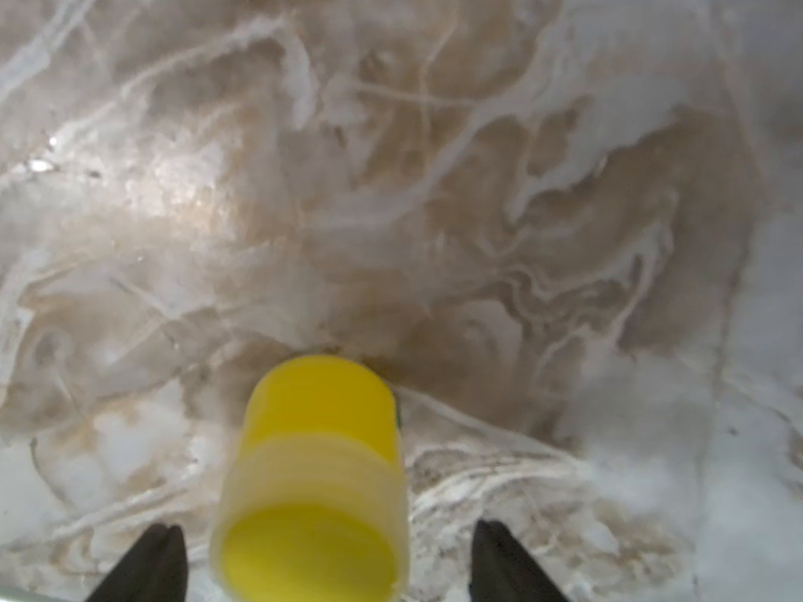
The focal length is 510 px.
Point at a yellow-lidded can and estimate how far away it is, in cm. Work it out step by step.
Location: (311, 528)
Endpoints: (222, 491), (406, 491)
Size in the image = 406 - 222 = 184 px
Physical size ≈ 3.1 cm
Distance from the camera = focal length × physical size / size in the image = 510 × 3.1 / 184 = 8.6 cm
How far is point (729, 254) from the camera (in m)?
0.091
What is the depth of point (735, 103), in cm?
8.0
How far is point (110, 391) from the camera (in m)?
0.115
